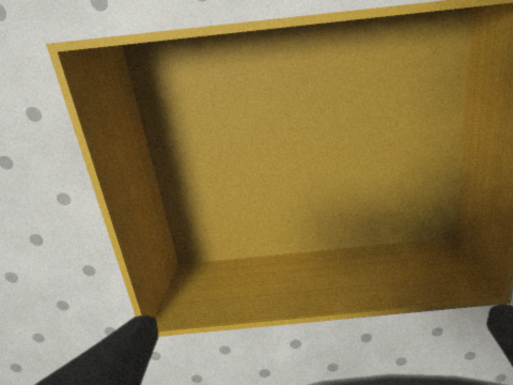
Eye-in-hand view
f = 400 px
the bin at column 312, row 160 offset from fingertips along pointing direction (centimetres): 13.1
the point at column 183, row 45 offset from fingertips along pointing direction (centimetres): 13.2
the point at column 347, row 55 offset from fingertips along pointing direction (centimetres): 13.1
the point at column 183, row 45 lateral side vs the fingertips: left
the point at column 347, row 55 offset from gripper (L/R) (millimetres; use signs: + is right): +24
